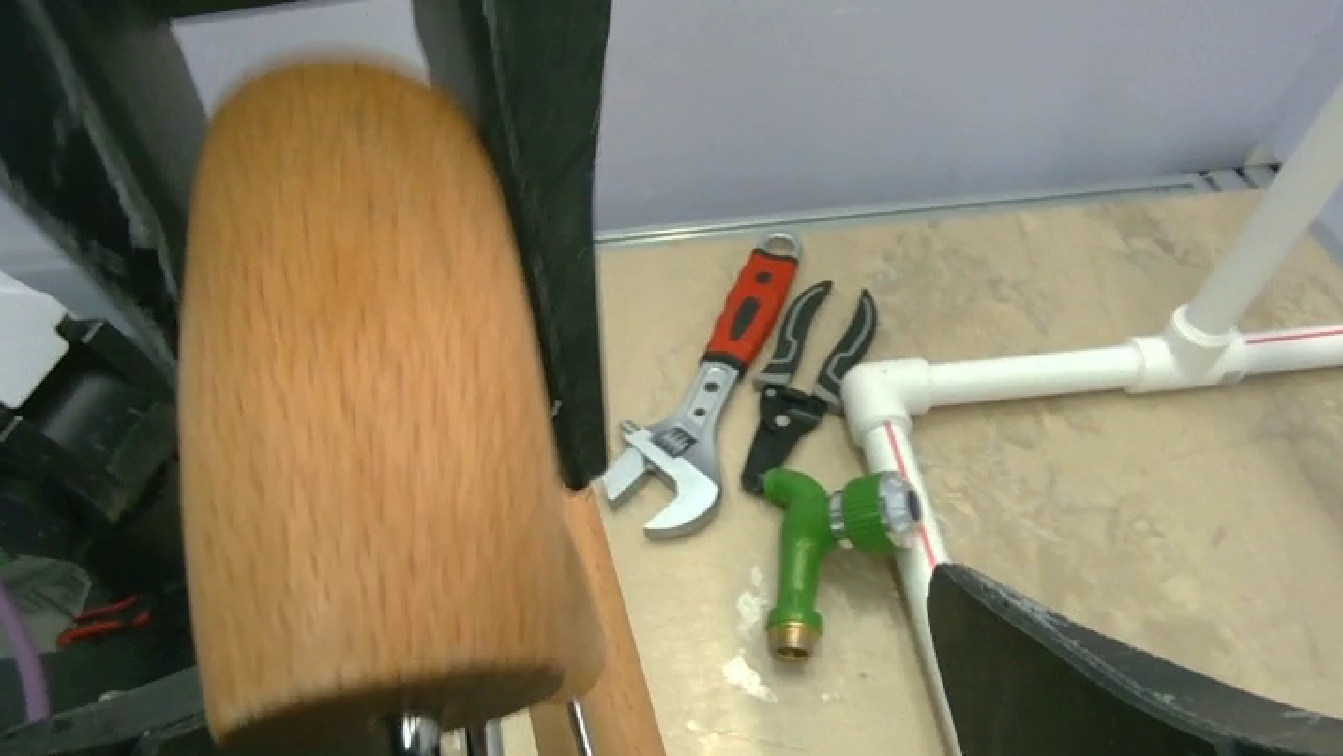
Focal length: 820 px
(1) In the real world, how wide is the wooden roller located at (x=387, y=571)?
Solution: 2.8 centimeters
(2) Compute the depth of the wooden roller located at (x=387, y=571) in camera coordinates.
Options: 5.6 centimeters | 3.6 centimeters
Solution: 5.6 centimeters
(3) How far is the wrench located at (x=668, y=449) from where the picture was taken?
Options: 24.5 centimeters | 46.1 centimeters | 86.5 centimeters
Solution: 46.1 centimeters
